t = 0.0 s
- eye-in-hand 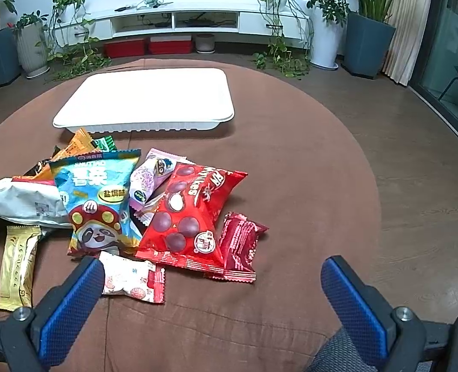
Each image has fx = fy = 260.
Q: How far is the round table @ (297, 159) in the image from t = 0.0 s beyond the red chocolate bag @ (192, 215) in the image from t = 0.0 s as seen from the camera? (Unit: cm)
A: The extra depth of the round table @ (297, 159) in the image from t = 0.0 s over the red chocolate bag @ (192, 215) in the image from t = 0.0 s is 13.1 cm.
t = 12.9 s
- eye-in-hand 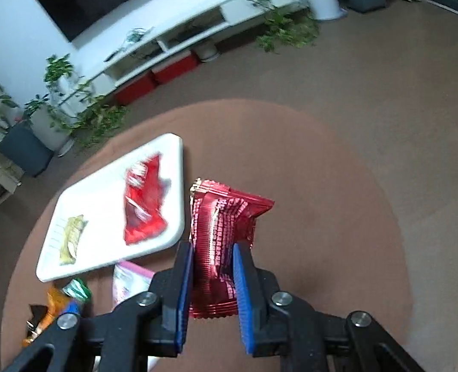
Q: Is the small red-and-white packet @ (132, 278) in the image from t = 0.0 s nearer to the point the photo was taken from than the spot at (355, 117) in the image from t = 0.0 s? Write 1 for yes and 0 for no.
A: 1
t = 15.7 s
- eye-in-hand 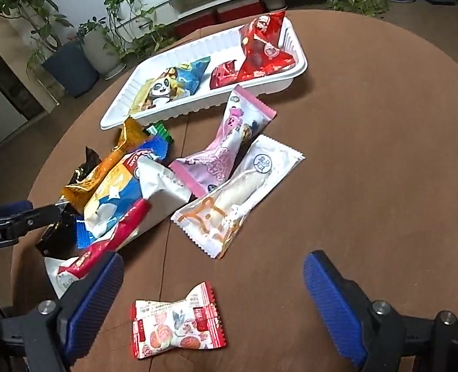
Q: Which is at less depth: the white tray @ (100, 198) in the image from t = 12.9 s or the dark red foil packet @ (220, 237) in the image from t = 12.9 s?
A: Of the two, the white tray @ (100, 198) in the image from t = 12.9 s and the dark red foil packet @ (220, 237) in the image from t = 12.9 s, the one nearest the camera is the dark red foil packet.
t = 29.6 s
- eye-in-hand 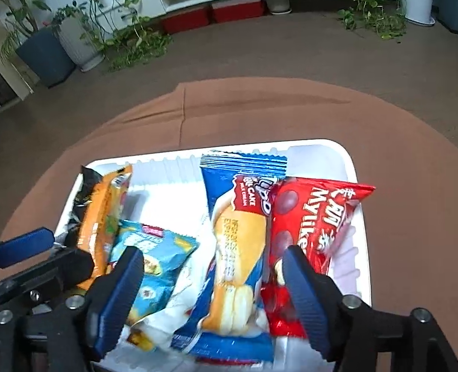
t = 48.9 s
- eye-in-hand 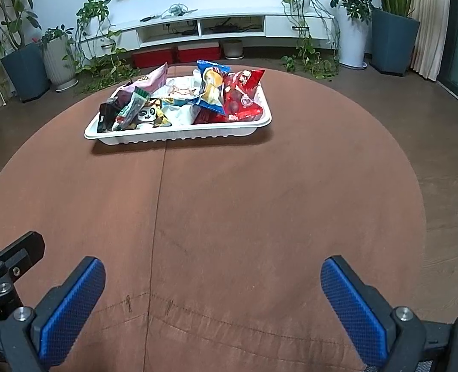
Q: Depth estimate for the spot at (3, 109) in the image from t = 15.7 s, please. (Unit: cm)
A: The camera's distance to the spot at (3, 109) in the image from t = 15.7 s comes out to 260.8 cm.
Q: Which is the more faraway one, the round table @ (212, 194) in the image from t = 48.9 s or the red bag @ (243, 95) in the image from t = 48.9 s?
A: As for the round table @ (212, 194) in the image from t = 48.9 s and the red bag @ (243, 95) in the image from t = 48.9 s, the farther away is the red bag.
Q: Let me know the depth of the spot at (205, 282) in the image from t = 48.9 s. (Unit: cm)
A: The distance between the lens and the spot at (205, 282) in the image from t = 48.9 s is 22.7 cm.
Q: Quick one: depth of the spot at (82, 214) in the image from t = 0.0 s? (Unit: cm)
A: Measured from the camera, the spot at (82, 214) in the image from t = 0.0 s is 19.7 cm away.
